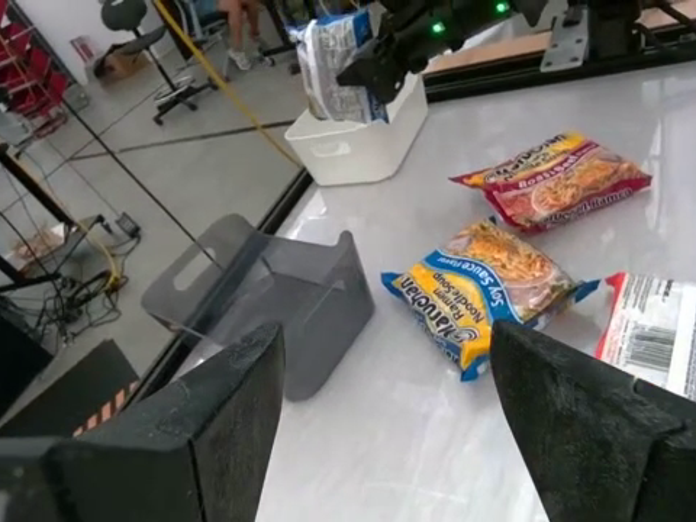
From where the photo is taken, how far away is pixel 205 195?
2851mm

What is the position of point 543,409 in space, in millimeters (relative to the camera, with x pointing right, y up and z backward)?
(35, -27, -83)

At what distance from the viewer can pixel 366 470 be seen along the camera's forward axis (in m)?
0.328

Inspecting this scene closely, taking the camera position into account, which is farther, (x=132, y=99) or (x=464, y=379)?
(x=132, y=99)

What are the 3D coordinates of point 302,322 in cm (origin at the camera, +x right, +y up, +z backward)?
(-3.5, -4.7, -35.6)

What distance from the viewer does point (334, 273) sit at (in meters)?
0.377

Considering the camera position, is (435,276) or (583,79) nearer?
(435,276)

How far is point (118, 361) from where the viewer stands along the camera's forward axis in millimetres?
1988

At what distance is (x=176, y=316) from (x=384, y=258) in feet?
0.727

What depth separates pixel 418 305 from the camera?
0.382 metres

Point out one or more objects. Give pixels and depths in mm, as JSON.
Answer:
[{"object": "white tray", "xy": [351, 138], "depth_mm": 558}]

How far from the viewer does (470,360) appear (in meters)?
0.324

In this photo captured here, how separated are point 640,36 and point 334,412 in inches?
22.40

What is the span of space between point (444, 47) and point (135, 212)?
3032mm

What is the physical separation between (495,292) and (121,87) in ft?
20.763

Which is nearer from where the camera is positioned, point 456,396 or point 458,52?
point 456,396

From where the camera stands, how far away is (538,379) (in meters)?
0.084

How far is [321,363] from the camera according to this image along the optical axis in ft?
1.261
